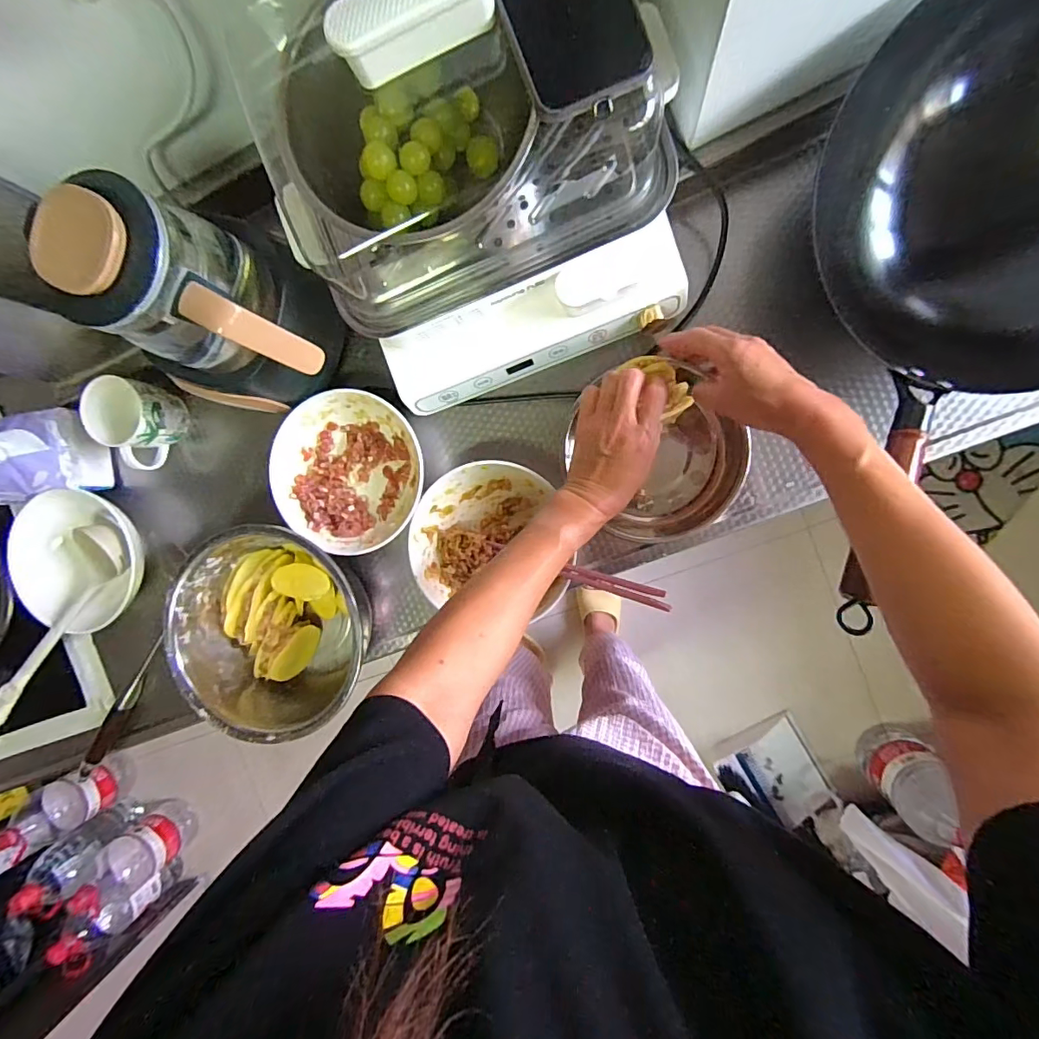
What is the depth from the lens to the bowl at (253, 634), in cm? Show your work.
Opposite edges: (265, 525), (265, 743)
Real size across the view ~ 25.2 cm
Size in the image = 743 - 525 = 218 px
Focal length ~ 510 px
Depth = focal length * real size / size in the image = 510 * 25.2 / 218 = 59.0 cm
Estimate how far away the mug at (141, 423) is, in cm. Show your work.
Opposite edges: (89, 381), (176, 443)
Real size across the view ~ 12.8 cm
Size in the image = sqrt((176 - 89)**2 + (443 - 381)**2) = 107 px
Depth = focal length * real size / size in the image = 510 * 12.8 / 107 = 61.0 cm
